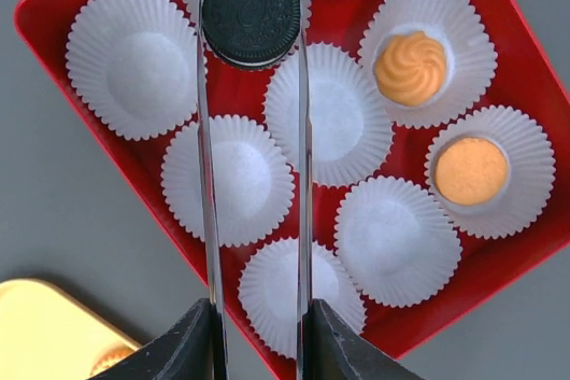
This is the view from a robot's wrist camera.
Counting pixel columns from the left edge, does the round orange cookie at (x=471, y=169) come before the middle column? no
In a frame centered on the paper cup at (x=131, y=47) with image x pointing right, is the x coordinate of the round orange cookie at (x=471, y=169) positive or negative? positive
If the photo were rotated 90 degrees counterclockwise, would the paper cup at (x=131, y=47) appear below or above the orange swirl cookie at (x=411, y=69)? below
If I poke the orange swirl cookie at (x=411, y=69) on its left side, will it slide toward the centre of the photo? no
